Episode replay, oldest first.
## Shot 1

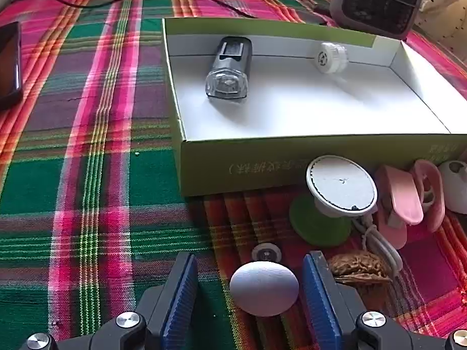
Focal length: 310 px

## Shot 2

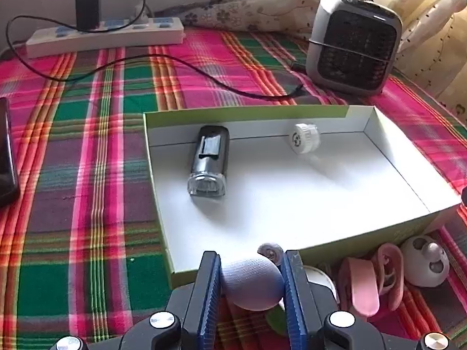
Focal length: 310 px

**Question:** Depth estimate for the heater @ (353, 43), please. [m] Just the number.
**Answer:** 0.358

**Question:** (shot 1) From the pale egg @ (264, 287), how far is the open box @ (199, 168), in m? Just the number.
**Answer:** 0.058

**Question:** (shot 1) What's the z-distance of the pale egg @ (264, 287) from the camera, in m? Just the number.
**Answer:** 0.105

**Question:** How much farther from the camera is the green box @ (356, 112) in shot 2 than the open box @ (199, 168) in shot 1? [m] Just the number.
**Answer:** 0.179

